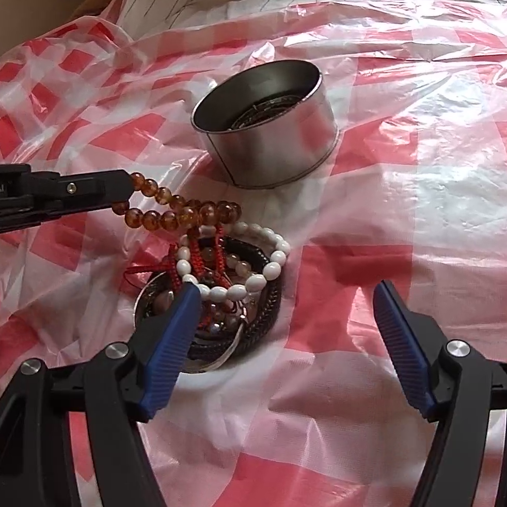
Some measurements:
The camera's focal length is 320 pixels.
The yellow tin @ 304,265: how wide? The camera can't see the yellow tin from here.
Hey, how wide's the round metal tin @ 281,154? 8.6 cm.
Find a crinkled red-and-white checked plastic sheet. Give the pixel, then the depth in centimetres. 466,183, 15.1 cm
